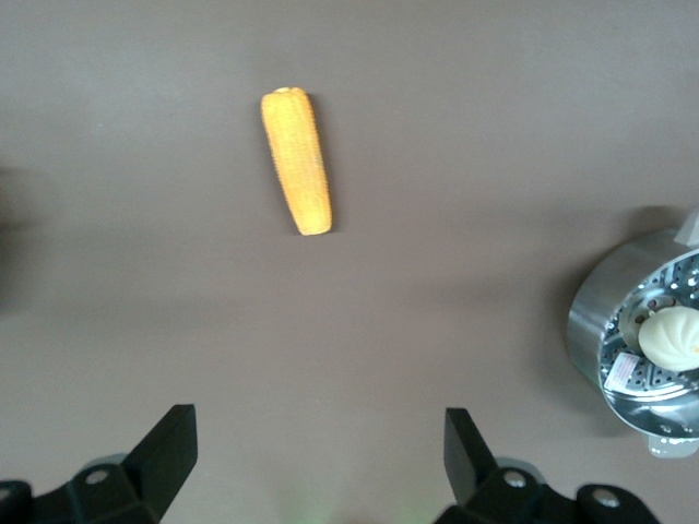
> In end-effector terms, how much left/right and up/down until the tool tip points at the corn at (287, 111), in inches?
left 2 / up 7
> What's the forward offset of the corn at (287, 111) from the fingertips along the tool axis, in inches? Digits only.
11
